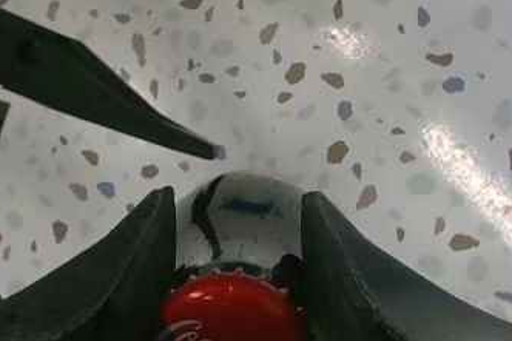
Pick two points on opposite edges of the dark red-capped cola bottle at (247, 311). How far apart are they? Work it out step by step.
Real size ≈ 2.4 cm
Endpoints: (159, 311), (304, 311)
Size in the image = 304 - 159 = 145 px
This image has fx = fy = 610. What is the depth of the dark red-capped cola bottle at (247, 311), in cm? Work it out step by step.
Distance = focal length × real size / size in the image = 610 × 2.4 / 145 = 10.1 cm
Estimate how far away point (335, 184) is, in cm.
46.2
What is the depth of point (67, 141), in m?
0.532
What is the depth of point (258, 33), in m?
0.495
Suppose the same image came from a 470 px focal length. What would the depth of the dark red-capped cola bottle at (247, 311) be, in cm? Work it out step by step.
Distance = focal length × real size / size in the image = 470 × 2.4 / 145 = 7.8 cm
